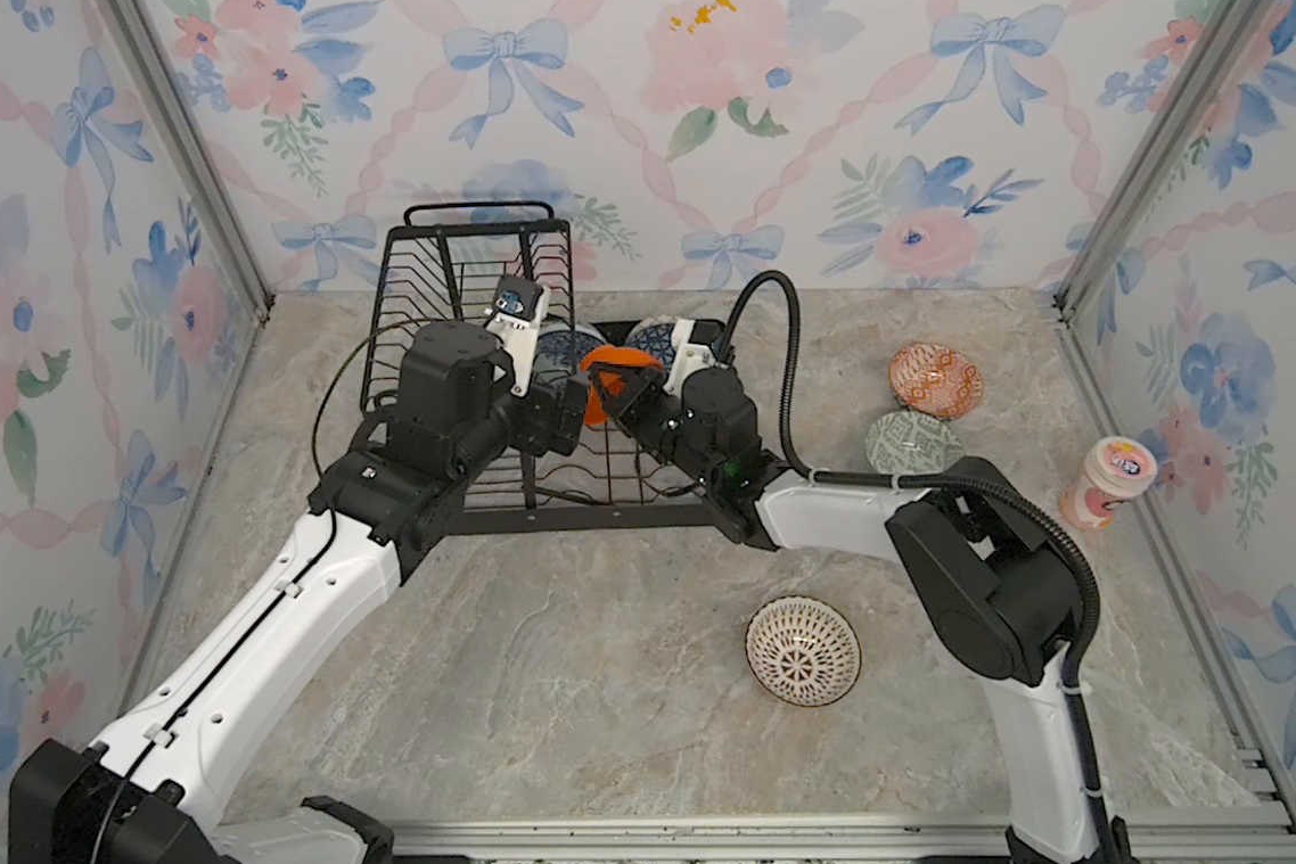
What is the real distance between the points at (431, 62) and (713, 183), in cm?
38.3
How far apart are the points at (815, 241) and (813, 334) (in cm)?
13.1
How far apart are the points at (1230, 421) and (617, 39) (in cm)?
81.3
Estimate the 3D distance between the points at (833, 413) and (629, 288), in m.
0.34
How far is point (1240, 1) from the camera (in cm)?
89.0
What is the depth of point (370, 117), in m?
1.04
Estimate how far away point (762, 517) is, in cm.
74.7
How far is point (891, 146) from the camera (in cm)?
106.9
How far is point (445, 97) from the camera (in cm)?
101.9
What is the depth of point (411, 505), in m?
0.54
